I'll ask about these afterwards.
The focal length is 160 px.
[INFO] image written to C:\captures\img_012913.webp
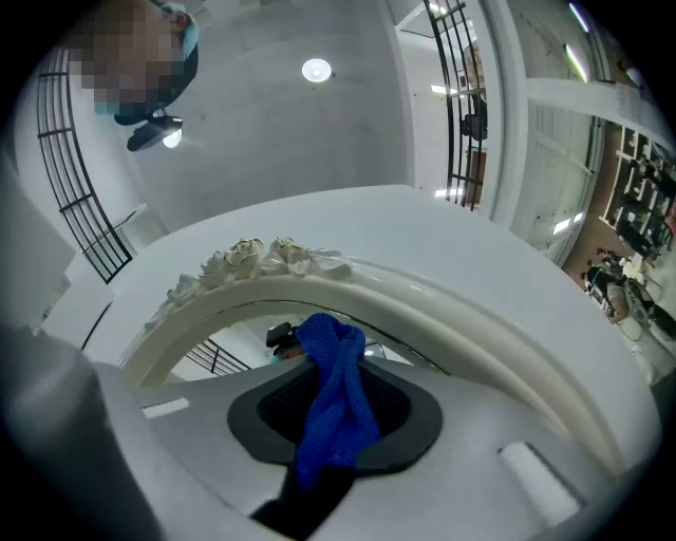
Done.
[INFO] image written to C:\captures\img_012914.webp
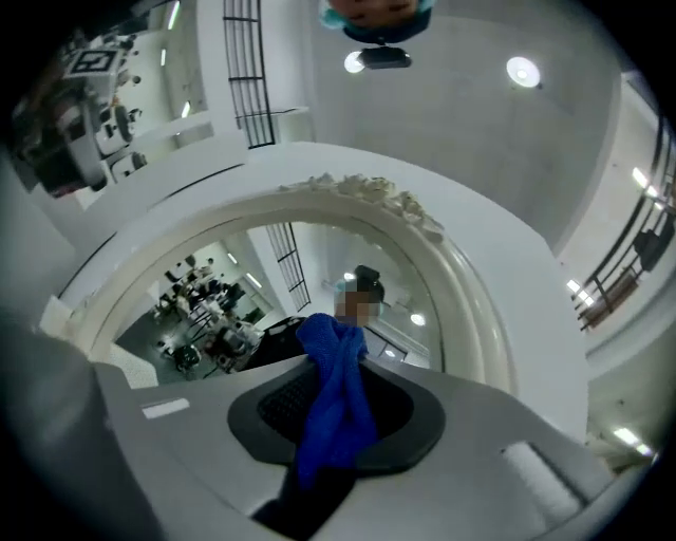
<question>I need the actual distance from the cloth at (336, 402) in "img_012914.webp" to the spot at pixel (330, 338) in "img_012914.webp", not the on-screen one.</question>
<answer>0.039 m</answer>
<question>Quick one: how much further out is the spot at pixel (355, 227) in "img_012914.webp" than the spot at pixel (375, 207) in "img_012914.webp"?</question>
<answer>0.045 m</answer>
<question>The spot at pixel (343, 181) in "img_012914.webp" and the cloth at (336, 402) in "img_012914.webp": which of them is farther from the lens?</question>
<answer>The spot at pixel (343, 181) in "img_012914.webp"</answer>
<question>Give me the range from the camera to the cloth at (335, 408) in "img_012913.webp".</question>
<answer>0.073 m</answer>
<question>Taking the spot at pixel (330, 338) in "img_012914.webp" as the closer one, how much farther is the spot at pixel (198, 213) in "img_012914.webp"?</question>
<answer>0.143 m</answer>
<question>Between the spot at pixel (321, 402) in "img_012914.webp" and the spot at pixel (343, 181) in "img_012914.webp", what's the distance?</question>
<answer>0.307 m</answer>
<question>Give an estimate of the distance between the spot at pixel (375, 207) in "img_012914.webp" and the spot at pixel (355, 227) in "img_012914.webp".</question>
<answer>0.056 m</answer>
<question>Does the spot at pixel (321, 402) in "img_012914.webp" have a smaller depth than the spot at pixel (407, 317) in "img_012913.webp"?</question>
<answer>Yes</answer>
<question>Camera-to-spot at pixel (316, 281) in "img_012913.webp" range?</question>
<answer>0.152 m</answer>
